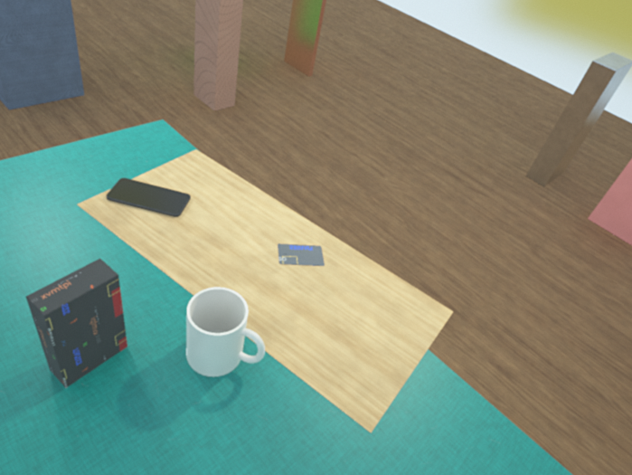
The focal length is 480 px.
shallower of the box located at (80,320) and point (302,207) = box located at (80,320)
distance camera to the phone located at (148,197) (centimeters) = 94.0
foreground pick, point (217,293) vs the card located at (300,254) = point (217,293)
distance between the card located at (300,254) and the phone located at (148,197) (centimeters) = 31.7
the mug located at (218,318) range from camera (centimeters) = 73.7
point (287,255) vs point (606,374) closest = point (287,255)
point (117,197) depth value (centimeters) = 92.4
camera range to point (401,384) (centimeters) = 74.8
